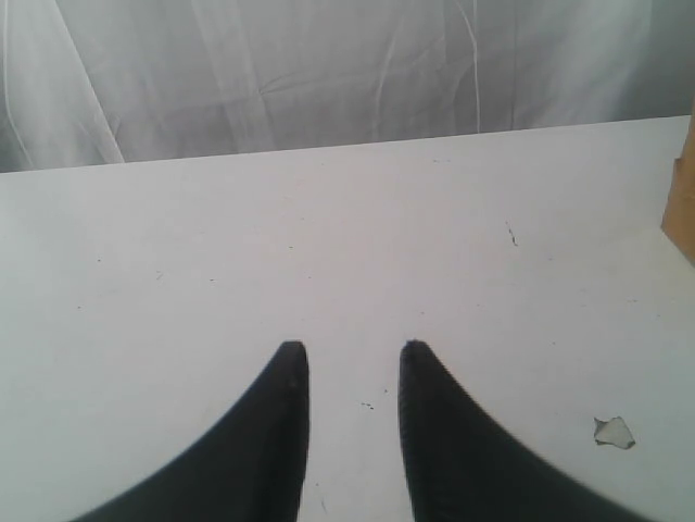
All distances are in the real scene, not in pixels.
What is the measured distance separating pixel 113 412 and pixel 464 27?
63.3 cm

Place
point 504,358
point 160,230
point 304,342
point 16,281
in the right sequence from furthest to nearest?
point 160,230, point 16,281, point 304,342, point 504,358

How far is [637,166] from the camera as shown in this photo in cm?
57.6

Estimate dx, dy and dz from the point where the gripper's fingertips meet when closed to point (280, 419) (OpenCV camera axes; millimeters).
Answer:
(-12, -3, -36)

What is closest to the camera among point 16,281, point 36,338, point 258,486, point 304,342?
point 258,486

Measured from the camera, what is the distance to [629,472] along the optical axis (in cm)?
28.3

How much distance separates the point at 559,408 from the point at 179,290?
32.6 centimetres

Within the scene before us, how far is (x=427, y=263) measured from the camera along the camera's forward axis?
473 mm

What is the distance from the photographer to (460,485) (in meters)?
0.067

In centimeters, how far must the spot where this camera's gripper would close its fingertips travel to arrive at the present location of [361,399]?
24.1

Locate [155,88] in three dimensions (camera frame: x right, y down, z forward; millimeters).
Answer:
(-287, -222, 809)

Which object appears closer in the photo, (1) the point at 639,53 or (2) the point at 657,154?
(2) the point at 657,154

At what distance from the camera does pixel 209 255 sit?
0.534 meters

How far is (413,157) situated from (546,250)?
0.833ft

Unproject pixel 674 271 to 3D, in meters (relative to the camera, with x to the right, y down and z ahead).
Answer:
(0.257, 0.027, 0.423)

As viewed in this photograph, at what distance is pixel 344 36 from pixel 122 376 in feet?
1.797

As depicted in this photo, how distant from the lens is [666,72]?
722 millimetres

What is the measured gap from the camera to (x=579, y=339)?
0.371m

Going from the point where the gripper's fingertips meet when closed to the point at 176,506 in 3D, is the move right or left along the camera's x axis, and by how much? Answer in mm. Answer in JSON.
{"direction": "left", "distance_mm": 21}

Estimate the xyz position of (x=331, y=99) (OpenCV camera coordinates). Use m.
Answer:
(-0.022, -0.205, 0.800)

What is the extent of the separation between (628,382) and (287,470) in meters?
0.312

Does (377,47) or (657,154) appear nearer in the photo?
(657,154)

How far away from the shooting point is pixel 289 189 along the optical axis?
0.648 metres

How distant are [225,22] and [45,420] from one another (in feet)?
1.882

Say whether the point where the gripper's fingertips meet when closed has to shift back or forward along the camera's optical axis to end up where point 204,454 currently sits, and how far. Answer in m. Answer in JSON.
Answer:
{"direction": "back", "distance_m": 0.045}

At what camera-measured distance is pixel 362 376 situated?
36.5 centimetres

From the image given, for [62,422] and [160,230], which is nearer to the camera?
[62,422]
